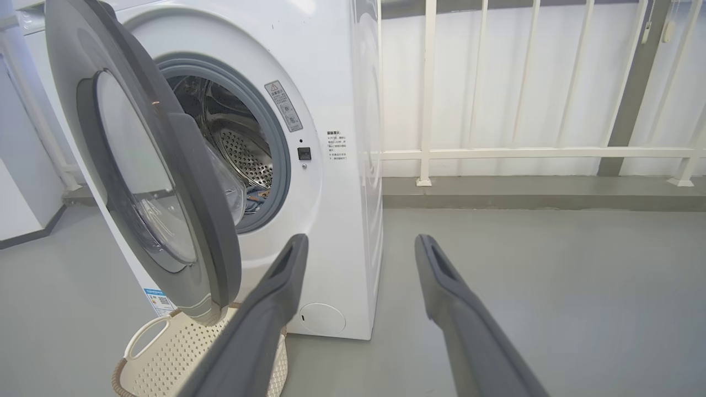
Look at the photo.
Which is nearer to us in this shot, the white front-loading washing machine near (336,220) or pixel (100,249)? -> The white front-loading washing machine near (336,220) is nearer the lens.
Which is farther from the spot the photo was taken from, the white railing near (529,151) or pixel (302,345)? -> The white railing near (529,151) is further away.
Depth reading at pixel (285,144)? A rough figure will do. -> That's 443 mm.
Say the depth of pixel (615,84). A rough figure will do. -> I'd estimate 1001 mm.
depth from camera for pixel (429,157)
A rough figure will do. -> Looks like 1146 mm.
Distance from camera: which is greater, pixel (478,159) or pixel (204,212)? -> Pixel (478,159) is further away.
